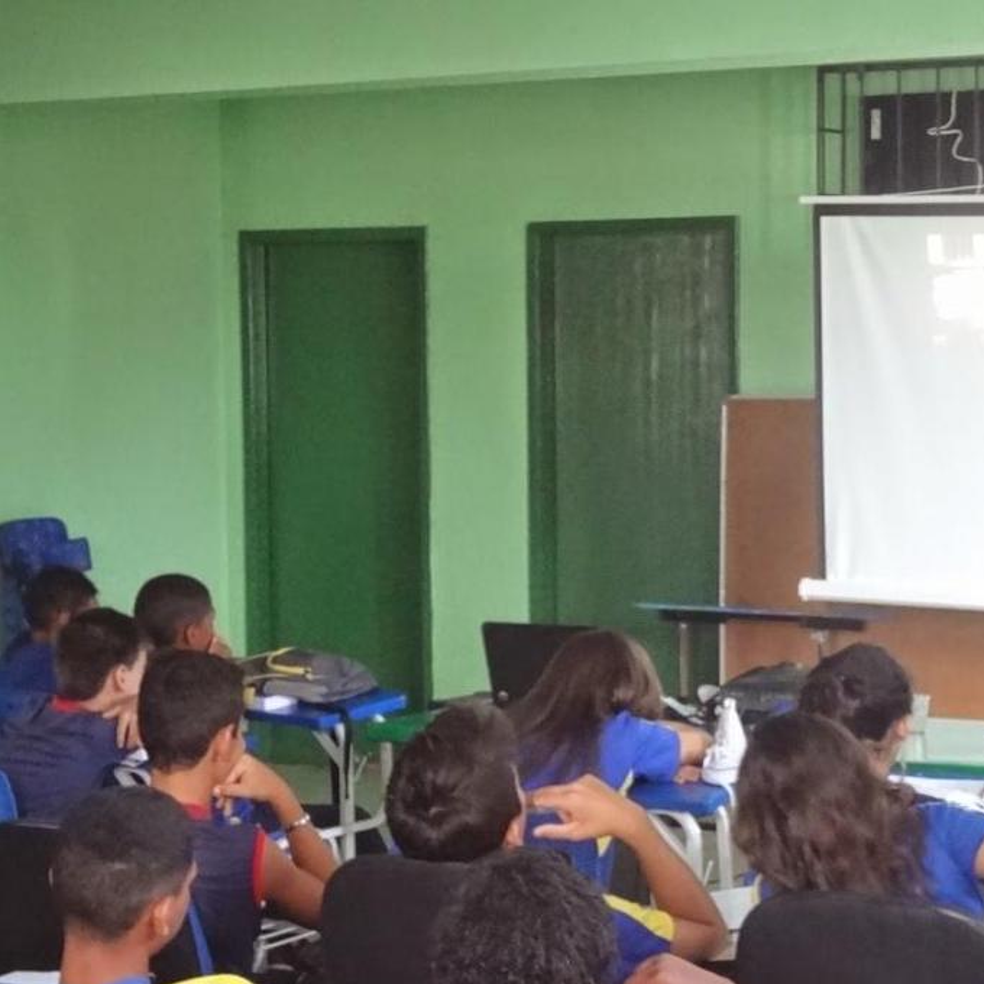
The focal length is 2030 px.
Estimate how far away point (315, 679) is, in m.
5.477
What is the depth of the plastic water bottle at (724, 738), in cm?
455.9
